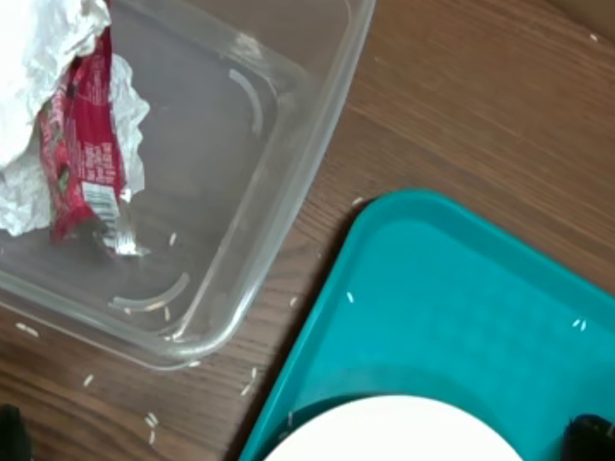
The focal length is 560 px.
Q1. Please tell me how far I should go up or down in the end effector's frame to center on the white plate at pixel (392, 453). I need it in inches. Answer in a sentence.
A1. Shift 6.1 in down.

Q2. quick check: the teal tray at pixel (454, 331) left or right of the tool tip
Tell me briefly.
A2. Right, as far as I can tell.

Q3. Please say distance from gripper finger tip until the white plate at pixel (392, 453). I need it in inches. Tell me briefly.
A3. 8.4 in.

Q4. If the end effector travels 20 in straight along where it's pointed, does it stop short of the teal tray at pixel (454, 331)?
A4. nope

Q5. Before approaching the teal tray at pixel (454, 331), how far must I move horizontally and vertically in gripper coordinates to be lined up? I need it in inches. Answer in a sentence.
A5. Go 3.6 in right and 4.7 in down.

